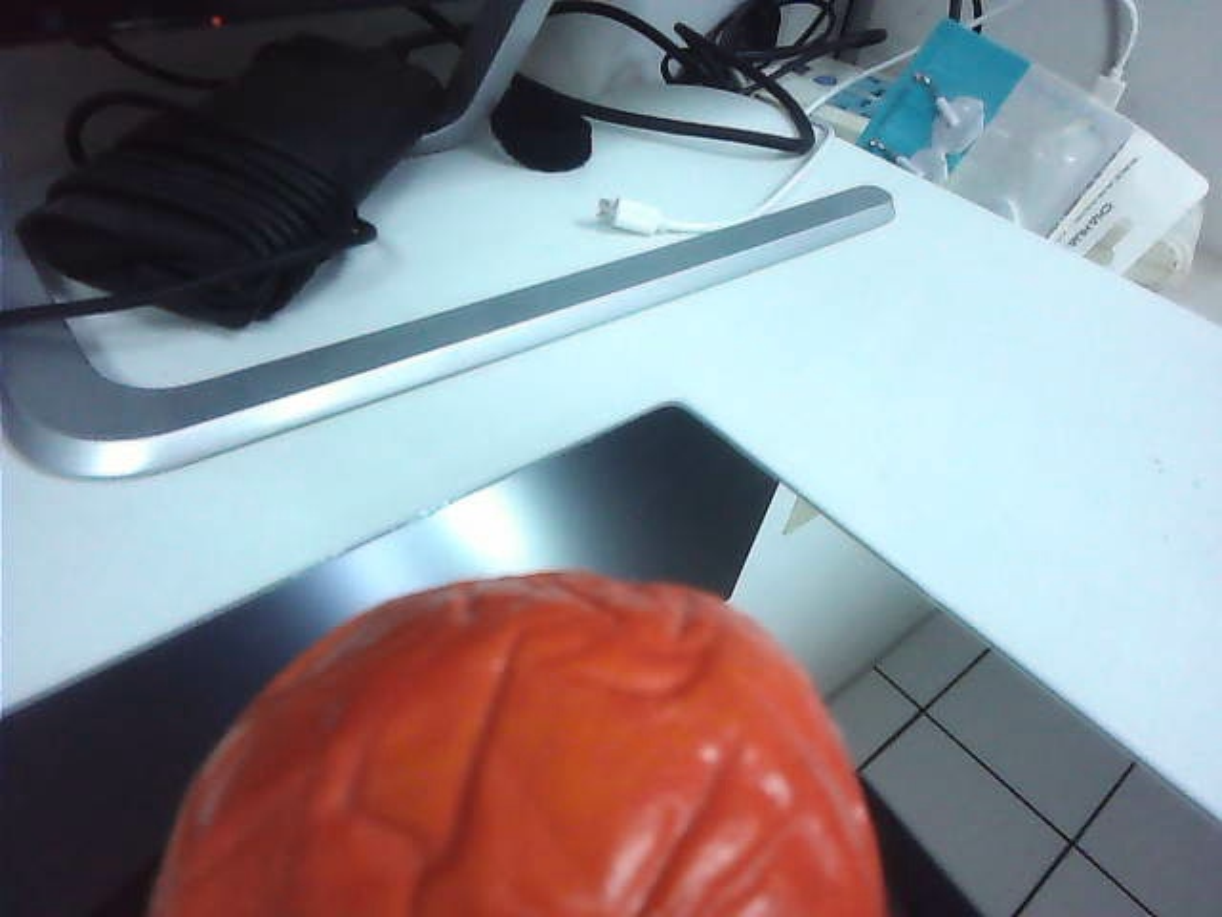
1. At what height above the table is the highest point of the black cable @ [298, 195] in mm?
37
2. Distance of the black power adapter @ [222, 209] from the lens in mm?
244
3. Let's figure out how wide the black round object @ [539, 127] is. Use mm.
42
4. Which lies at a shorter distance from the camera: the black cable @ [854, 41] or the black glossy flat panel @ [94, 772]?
black glossy flat panel
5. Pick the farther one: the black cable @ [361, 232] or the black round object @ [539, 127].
black round object
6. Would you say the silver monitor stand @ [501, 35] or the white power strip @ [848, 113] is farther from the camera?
white power strip
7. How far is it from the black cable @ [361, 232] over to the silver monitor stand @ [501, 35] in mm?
99
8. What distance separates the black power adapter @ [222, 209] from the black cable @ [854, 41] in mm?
486
